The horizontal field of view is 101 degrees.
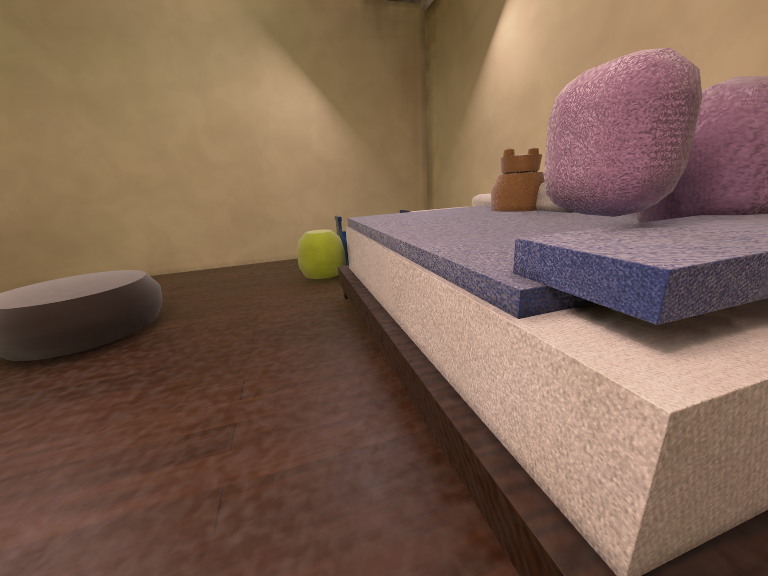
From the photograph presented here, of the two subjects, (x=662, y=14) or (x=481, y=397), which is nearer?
(x=481, y=397)

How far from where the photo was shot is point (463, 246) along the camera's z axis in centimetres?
102.8

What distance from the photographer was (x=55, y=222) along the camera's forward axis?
311.0 cm

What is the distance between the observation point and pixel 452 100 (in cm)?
326.8

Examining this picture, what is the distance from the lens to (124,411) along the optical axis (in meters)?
1.276

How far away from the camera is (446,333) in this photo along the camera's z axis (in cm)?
89.9

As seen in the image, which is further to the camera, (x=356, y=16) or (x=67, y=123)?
(x=356, y=16)

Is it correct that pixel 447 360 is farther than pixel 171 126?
No

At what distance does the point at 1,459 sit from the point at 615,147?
2.014m

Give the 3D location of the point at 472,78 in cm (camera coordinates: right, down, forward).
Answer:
(81.1, -192.0, 290.1)

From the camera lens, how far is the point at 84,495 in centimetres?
92.1

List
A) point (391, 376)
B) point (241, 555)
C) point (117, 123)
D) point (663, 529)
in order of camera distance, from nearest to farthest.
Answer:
point (663, 529), point (241, 555), point (391, 376), point (117, 123)

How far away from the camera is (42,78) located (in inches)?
110.34

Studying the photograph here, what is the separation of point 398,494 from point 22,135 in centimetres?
433.4

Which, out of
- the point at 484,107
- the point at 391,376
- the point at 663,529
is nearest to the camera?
the point at 663,529

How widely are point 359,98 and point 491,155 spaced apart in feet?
5.781

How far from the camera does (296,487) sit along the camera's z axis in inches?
35.62

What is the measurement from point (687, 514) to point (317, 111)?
399.0 centimetres

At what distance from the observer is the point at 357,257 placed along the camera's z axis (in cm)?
196.2

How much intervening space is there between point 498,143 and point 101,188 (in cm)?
381.2

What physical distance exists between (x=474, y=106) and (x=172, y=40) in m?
2.909

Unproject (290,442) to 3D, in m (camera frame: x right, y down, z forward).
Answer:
(-0.315, 0.521, 1.067)

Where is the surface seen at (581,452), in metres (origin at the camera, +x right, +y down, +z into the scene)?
(0.309, 0.257, 0.495)
